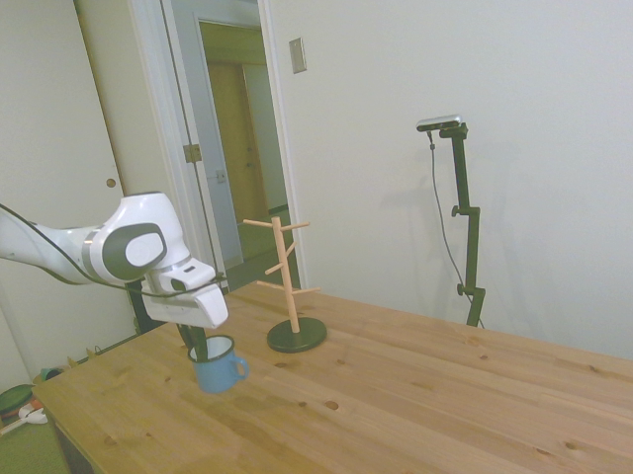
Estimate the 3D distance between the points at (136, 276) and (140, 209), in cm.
11.1
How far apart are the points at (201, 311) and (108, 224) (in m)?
0.210
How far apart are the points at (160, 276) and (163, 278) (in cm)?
0.8
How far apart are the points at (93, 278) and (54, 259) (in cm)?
7.0
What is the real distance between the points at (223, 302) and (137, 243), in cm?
18.2
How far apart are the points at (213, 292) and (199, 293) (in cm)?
2.6
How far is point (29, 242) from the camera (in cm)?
57.9
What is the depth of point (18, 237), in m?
0.564
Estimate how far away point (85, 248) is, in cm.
59.6
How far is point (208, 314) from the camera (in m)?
0.679
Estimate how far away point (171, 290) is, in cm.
68.6
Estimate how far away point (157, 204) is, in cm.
66.5
